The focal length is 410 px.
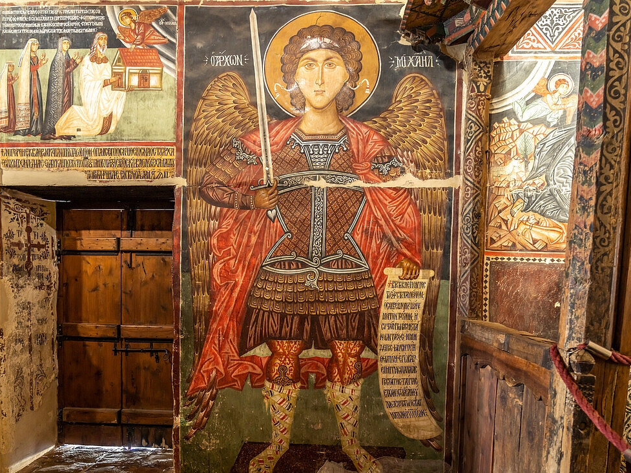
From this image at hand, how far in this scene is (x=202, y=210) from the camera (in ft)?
11.1

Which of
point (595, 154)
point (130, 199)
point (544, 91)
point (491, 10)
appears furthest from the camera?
point (130, 199)

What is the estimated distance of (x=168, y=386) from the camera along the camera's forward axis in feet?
13.4

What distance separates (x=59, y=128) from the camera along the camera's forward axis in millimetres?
3419

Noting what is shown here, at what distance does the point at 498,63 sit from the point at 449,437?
302 cm

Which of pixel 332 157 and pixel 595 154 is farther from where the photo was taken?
pixel 332 157

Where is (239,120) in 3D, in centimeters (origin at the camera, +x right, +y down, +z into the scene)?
(-63, -96, 338)

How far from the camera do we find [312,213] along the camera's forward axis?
3.34 m

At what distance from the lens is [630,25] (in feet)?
5.45

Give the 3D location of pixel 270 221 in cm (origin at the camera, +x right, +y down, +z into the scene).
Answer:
(-37, -12, 335)

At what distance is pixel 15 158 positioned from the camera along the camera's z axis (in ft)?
11.3

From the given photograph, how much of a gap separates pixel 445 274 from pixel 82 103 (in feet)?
10.9

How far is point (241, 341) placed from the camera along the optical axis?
3.34 metres

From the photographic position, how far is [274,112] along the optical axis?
339 centimetres

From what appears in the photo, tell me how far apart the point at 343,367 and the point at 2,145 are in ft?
11.1

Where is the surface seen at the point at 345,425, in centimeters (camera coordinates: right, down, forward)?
(25, 152, 328)

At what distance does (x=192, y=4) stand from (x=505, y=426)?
3816 mm

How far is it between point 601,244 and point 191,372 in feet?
9.71

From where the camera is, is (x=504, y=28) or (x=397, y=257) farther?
(x=397, y=257)

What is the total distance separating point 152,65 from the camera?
339 centimetres

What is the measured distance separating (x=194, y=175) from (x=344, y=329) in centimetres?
177

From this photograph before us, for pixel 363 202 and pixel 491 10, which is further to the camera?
pixel 363 202

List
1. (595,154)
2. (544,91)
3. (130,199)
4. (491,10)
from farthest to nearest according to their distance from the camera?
(130,199)
(544,91)
(491,10)
(595,154)
